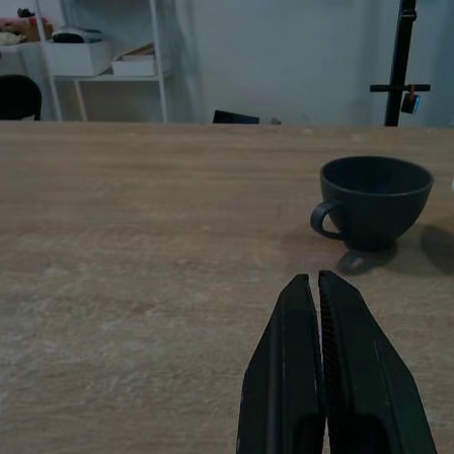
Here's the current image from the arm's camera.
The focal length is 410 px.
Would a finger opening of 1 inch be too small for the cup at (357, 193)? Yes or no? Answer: Yes
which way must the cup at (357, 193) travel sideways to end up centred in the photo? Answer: Left
